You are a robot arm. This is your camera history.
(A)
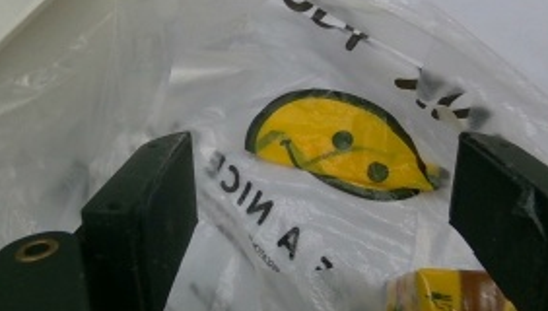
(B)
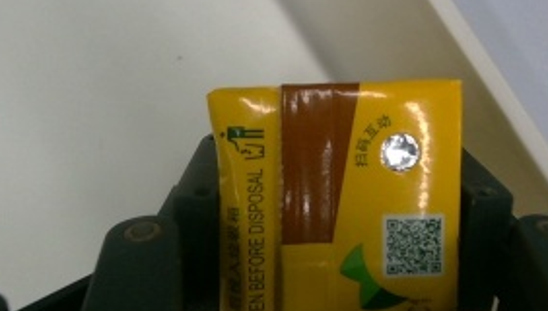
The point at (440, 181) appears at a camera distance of 7 cm.
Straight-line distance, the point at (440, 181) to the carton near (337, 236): 2 cm.
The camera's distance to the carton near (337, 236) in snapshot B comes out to 7 cm.
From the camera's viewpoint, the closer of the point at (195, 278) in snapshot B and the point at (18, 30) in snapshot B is the point at (195, 278) in snapshot B.
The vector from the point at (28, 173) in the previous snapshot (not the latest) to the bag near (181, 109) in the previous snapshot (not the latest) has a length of 8 cm.
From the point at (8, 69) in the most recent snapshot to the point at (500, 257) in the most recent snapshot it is 19 cm.
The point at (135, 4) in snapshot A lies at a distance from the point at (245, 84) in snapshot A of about 7 cm.
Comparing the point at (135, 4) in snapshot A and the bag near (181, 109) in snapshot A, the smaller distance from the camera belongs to the point at (135, 4) in snapshot A.
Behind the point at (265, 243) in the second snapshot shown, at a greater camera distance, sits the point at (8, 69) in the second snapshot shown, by 11 cm.
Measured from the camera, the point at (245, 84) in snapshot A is 25 cm away.
